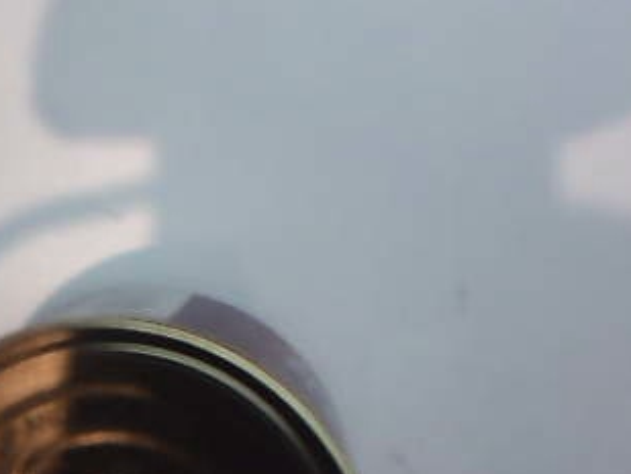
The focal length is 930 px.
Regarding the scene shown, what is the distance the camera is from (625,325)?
0.128m

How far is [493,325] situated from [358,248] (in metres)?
0.020

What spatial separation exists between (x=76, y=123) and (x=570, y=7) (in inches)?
2.65

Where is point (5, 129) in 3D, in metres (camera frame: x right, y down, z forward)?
(-0.043, -0.015, 0.123)

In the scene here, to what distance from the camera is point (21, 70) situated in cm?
12.3

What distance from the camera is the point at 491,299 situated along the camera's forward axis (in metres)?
0.127

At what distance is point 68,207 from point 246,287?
0.027 metres

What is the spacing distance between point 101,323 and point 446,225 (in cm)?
5.5

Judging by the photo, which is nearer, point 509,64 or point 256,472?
point 256,472

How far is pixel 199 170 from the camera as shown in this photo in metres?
0.125

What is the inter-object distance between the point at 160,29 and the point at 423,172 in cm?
4.0

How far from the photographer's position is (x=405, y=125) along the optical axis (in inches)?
4.93

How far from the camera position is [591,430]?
12.9cm

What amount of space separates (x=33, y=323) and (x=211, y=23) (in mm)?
48

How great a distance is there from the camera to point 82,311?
124 millimetres

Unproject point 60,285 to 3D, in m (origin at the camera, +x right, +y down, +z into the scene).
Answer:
(-0.035, 0.007, 0.125)

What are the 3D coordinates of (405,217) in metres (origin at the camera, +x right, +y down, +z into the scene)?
(0.012, -0.003, 0.126)

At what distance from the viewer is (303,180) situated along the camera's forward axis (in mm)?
125

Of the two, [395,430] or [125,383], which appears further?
[395,430]

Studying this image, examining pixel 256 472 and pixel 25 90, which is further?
pixel 25 90

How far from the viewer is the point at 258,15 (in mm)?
124
